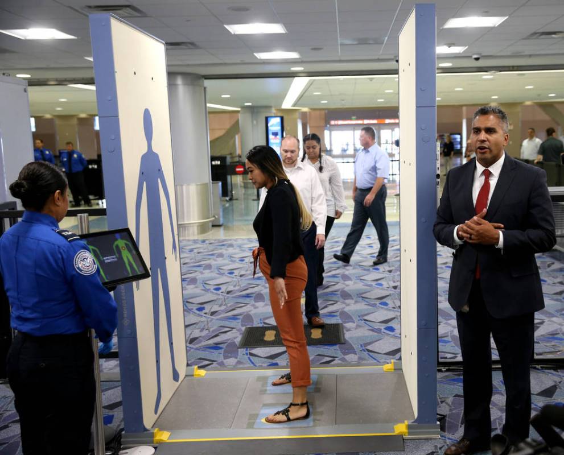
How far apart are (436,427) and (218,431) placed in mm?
1204

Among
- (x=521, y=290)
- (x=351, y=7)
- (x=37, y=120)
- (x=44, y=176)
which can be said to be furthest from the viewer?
(x=37, y=120)

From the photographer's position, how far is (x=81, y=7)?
5.88 m

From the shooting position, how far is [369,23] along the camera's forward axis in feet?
22.9

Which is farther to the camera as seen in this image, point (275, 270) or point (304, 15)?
point (304, 15)

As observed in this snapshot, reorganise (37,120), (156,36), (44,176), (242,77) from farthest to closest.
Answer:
(37,120)
(242,77)
(156,36)
(44,176)

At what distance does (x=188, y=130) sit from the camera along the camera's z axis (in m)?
10.3

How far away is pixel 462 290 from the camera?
8.38ft

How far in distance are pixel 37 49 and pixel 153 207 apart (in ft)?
19.9

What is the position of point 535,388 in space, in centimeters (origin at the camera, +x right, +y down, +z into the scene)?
(161, 103, 354)

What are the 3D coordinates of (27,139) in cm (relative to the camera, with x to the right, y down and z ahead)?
(-238, -83, 519)

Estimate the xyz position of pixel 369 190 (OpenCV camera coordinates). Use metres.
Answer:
(1.11, -0.46, 7.05)

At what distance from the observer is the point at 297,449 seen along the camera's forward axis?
2.93m

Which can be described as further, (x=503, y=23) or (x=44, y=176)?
(x=503, y=23)

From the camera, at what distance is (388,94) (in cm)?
1847

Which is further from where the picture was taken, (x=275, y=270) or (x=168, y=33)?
(x=168, y=33)

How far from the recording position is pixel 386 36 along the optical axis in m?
7.80

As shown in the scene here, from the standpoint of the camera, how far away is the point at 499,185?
8.02 feet

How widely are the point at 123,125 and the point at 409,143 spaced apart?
1494 millimetres

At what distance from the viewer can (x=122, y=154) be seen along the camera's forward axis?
280 cm

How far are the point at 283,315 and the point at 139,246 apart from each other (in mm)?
881

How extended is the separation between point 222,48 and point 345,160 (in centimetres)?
1743

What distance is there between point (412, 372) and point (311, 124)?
25541 millimetres
